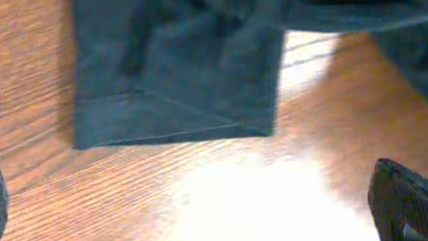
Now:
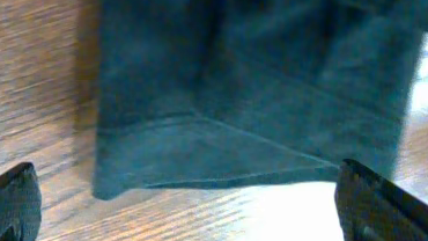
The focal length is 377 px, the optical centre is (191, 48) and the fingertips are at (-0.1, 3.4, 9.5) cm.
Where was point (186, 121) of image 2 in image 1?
[134, 96]
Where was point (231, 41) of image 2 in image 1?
[159, 41]
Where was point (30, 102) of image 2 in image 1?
[28, 87]
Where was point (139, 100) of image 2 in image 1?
[101, 82]
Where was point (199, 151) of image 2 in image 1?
[144, 117]
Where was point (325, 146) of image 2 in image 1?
[226, 110]
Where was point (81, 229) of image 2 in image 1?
[65, 179]
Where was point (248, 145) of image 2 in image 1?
[177, 112]
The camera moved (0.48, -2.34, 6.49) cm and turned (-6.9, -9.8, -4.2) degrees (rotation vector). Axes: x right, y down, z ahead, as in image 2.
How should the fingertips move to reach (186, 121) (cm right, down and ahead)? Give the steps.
In image 1: (134, 96)
Lens distortion: small
With the camera's turn undone = (134, 96) rotated by (6.9, 9.8, 4.2) degrees = (197, 48)
Shift in y = 48 − 121 = -73 px
Pixels from centre = 48 − 48 = 0 px
Depth = (focal length × move down − pixels from centre × move ahead) / shift = (377 × (-2.34) − 0 × 6.49) / (-73) = (-882.18 − 0) / (-73) = -882.18 / (-73) = 12.1 cm
Right of the camera = (x − centre x) × depth / focal length = (186 − 191) × 12.1 / 377 = -0.2 cm
Down from the camera = (y − centre y) × depth / focal length = (121 − 48) × 12.1 / 377 = 2.3 cm
From the fingertips = (right, down, depth) − fingertips = (-0.2, 2.3, 12.1) − (-0.1, 3.4, 9.5) = (-0.1, -1.1, 2.6) cm
Would the fingertips close on that exact spot? no
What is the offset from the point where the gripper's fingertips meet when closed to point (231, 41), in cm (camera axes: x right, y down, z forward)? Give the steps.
In image 1: (159, 41)
Lens distortion: small
With the camera's turn undone = (159, 41) rotated by (6.9, 9.8, 4.2) degrees = (226, -5)
Shift in y = -5 − 41 = -46 px
Pixels from centre = -5 − 48 = -53 px
Depth = (focal length × move down − pixels from centre × move ahead) / shift = (377 × (-2.34) − (-53) × 6.49) / (-46) = (-882.18 − (-343.97)) / (-46) = -538.21 / (-46) = 11.7 cm
Right of the camera = (x − centre x) × depth / focal length = (231 − 191) × 11.7 / 377 = 1.2 cm
Down from the camera = (y − centre y) × depth / focal length = (41 − 48) × 11.7 / 377 = -0.2 cm
From the fingertips = (right, down, depth) − fingertips = (1.2, -0.2, 11.7) − (-0.1, 3.4, 9.5) = (1.3, -3.6, 2.2) cm
Would the fingertips close on that exact spot? no
